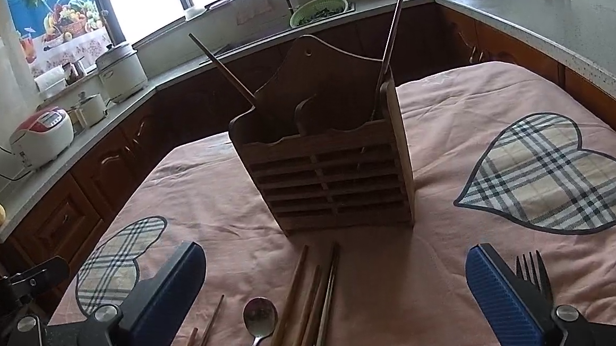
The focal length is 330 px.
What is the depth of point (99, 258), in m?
0.391
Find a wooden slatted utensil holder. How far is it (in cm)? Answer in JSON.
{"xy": [325, 164], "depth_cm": 26.7}
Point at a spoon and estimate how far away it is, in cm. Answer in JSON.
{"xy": [260, 312], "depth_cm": 24.0}
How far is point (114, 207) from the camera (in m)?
1.053
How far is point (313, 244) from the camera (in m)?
0.304
